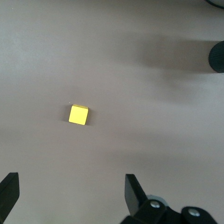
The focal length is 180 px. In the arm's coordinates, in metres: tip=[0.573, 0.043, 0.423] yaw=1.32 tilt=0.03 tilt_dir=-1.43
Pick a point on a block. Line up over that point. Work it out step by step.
Block: at (78, 115)
Where the gripper would land: (83, 116)
Gap right in the image ≈ -0.016 m
Gap up in the image ≈ 0.004 m
Image right, in the arm's axes = (cos(yaw), sin(yaw)) = (cos(1.32), sin(1.32)) = (0.248, 0.969)
Image up, in the arm's axes = (-sin(yaw), cos(yaw)) = (-0.969, 0.248)
Move = gap right * image right + gap up * image up = -0.016 * (0.248, 0.969) + 0.004 * (-0.969, 0.248) = (-0.008, -0.015) m
Goal = tip + move = (0.573, 0.043) + (-0.008, -0.015) = (0.565, 0.028) m
Distance to move = sqrt((-0.008)^2 + (-0.015)^2) = 0.017 m
Lined up to begin with (within 0.02 m)? 0.017 < 0.02, so yes
